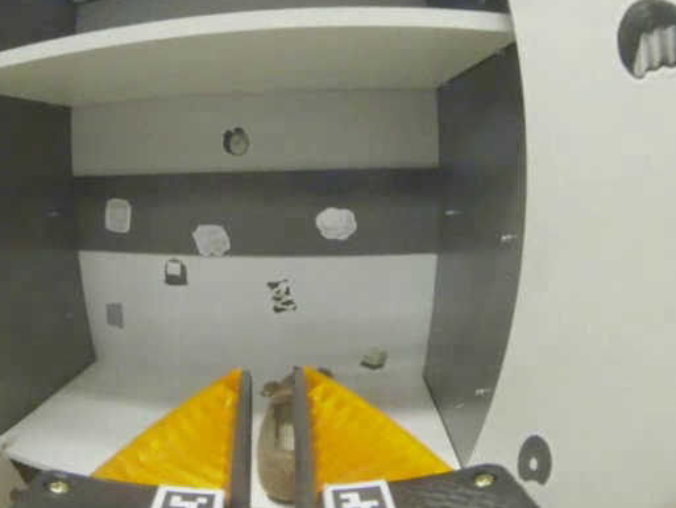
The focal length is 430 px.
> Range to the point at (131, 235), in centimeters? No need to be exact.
Its depth is about 52 centimeters.
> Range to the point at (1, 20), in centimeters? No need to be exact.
Its depth is about 28 centimeters.
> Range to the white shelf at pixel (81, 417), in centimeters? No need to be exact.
Its depth is about 41 centimeters.
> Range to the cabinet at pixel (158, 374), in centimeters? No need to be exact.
Its depth is about 56 centimeters.
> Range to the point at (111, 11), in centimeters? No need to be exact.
Its depth is about 43 centimeters.
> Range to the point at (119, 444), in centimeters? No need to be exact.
Its depth is about 38 centimeters.
